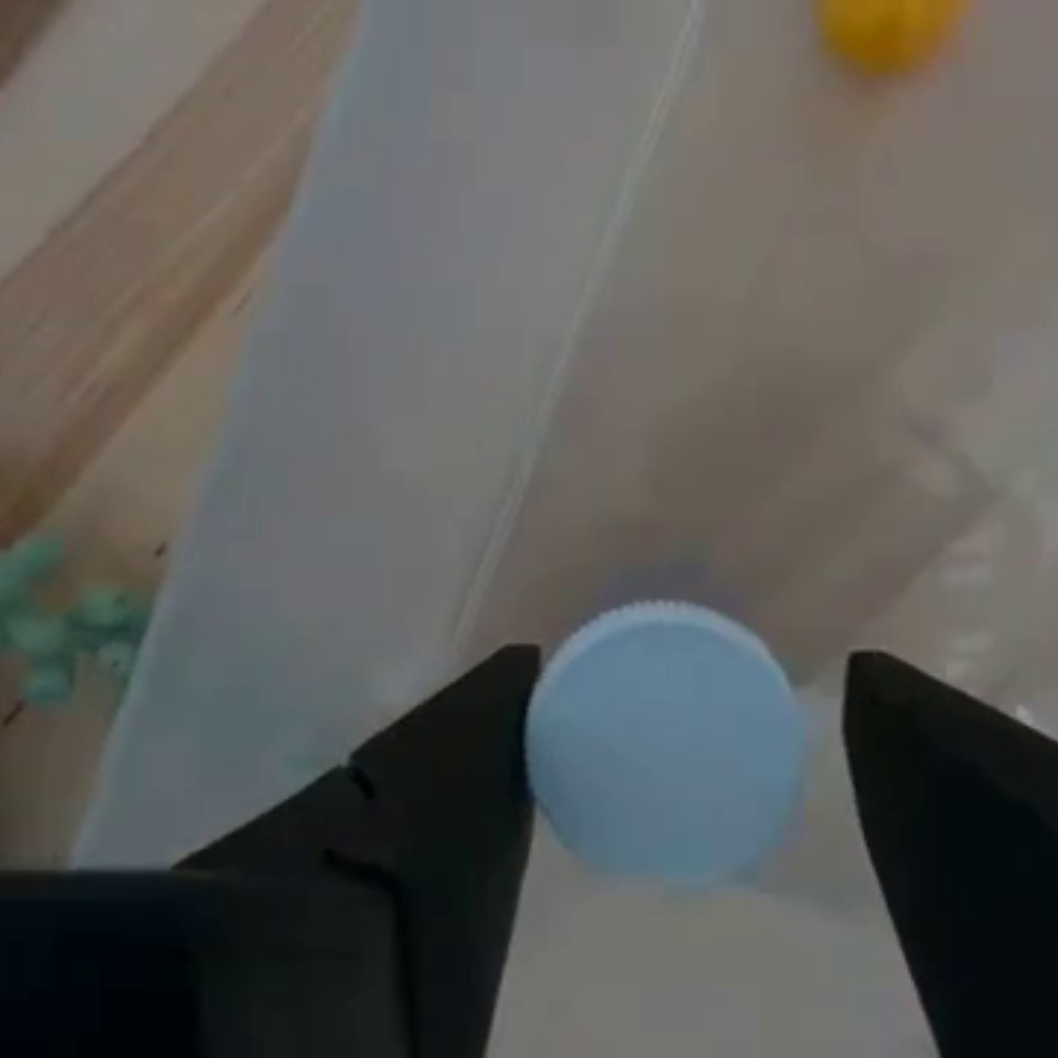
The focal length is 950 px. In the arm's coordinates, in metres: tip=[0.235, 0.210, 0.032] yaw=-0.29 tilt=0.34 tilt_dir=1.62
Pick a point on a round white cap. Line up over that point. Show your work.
Round white cap: pixel (665, 745)
Going straight down, the gripper lands at: (712, 704)
Gap right in the picture ~ -0.003 m
Gap up in the picture ~ 0.001 m
Picture right, in the arm's axes = (cos(yaw), sin(yaw)) = (cos(-0.29), sin(-0.29)) = (0.958, -0.286)
Picture up, in the arm's axes = (-sin(yaw), cos(yaw)) = (0.286, 0.958)
Move = gap right * picture right + gap up * picture up = -0.003 * (0.958, -0.286) + 0.001 * (0.286, 0.958) = (-0.003, 0.002) m
Target = tip + move = (0.235, 0.210) + (-0.003, 0.002) = (0.232, 0.212) m
Distance to move = sqrt((-0.003)**2 + 0.002**2) = 0.004 m
Lined up already (within 0.02 m)? 0.004 < 0.02, so yes
